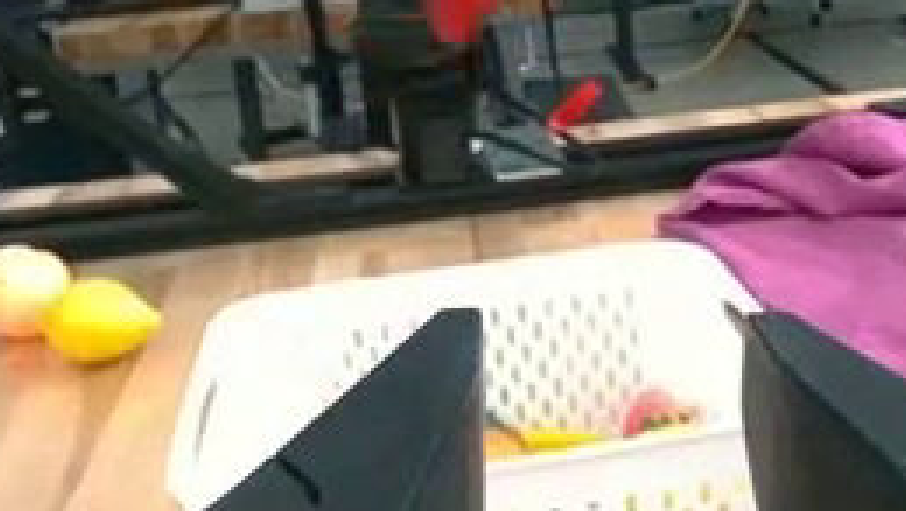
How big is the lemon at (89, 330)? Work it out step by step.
True size ≈ 4.6 cm
Endpoints: (65, 356), (129, 291)
Apparent size = √((129 − 65)² + (356 − 291)²) = 91 px
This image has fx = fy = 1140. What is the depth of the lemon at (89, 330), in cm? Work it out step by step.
Distance = focal length × true size ÷ apparent size = 1140 × 4.6 ÷ 91 = 57.6 cm
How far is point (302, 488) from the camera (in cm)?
7.0
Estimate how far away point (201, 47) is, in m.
1.769
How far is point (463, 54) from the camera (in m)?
0.762
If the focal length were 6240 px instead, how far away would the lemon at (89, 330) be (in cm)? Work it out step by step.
Distance = focal length × true size ÷ apparent size = 6240 × 4.6 ÷ 91 = 315.4 cm
